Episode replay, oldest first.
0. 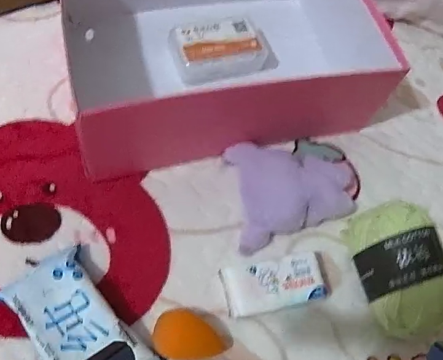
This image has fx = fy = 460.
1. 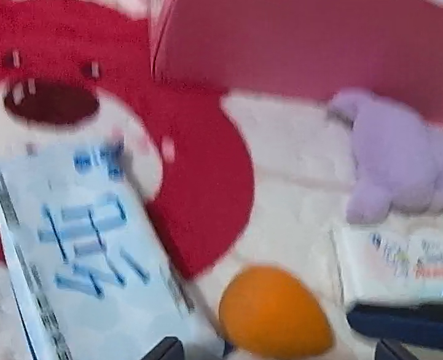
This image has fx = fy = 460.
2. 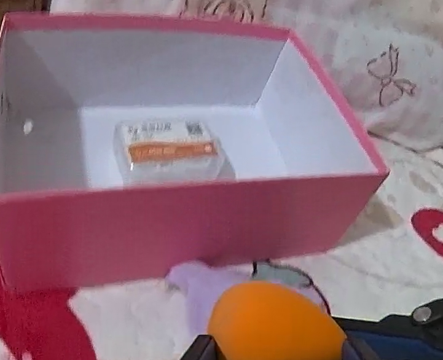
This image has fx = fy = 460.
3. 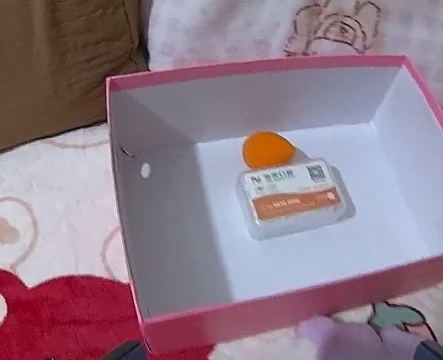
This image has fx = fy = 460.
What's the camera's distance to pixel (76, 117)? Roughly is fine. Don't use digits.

forty-five centimetres

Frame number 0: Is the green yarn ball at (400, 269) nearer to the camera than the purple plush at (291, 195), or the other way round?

the green yarn ball

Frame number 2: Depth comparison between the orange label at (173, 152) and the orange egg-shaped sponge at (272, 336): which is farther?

the orange label

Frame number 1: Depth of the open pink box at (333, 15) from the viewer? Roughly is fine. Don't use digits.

twenty-four centimetres

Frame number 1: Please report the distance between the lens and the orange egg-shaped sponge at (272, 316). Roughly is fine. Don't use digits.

seventeen centimetres

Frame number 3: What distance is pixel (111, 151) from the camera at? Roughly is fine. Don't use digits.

thirty-three centimetres

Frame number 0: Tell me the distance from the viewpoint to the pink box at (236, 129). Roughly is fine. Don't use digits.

thirty-nine centimetres

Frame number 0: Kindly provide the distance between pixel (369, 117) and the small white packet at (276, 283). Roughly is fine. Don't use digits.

twenty centimetres

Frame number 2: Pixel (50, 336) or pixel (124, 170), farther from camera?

pixel (124, 170)

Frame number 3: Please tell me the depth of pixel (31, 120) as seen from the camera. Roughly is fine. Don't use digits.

forty-three centimetres

